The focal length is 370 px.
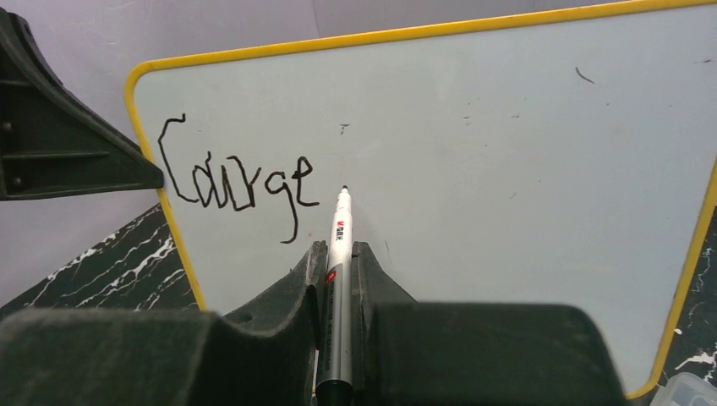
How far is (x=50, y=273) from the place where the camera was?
1.621ft

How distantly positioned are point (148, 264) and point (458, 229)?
42.0cm

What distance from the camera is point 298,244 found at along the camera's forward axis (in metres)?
0.263

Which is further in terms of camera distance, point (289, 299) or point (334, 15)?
point (334, 15)

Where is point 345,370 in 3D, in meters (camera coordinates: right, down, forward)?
(-0.003, 0.039, 0.088)

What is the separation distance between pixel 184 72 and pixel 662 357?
14.82 inches

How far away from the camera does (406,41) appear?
7.86 inches

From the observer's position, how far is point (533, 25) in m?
0.188

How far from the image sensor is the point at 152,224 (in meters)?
0.530

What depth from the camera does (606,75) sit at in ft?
0.632

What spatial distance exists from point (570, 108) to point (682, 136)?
6.3cm

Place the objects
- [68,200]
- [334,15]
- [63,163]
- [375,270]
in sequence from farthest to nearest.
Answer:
[334,15]
[68,200]
[63,163]
[375,270]

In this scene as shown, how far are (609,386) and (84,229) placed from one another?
65.3 cm

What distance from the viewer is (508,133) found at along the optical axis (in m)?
0.212

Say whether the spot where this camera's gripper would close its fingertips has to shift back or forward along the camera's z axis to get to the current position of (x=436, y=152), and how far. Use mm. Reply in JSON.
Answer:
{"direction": "forward", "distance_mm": 74}

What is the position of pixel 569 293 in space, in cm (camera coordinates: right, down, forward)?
(14.4, 6.0, 24.9)

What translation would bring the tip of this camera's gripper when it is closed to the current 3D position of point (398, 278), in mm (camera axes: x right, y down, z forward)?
(36, 34, 115)

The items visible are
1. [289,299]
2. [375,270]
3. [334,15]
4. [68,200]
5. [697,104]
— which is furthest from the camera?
[334,15]

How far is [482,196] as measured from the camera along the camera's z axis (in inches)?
9.06

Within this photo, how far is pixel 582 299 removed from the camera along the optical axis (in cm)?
24.9

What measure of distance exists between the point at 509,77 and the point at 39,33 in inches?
20.64

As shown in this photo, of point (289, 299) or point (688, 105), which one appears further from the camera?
point (688, 105)

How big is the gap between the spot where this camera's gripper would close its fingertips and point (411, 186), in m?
0.099

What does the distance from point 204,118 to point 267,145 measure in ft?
0.142

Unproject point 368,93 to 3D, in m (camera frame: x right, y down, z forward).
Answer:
(0.005, -0.066, 0.214)

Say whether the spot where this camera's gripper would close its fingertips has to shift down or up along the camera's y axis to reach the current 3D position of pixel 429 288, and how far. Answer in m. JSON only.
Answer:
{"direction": "down", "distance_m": 0.041}

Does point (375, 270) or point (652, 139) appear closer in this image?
point (375, 270)
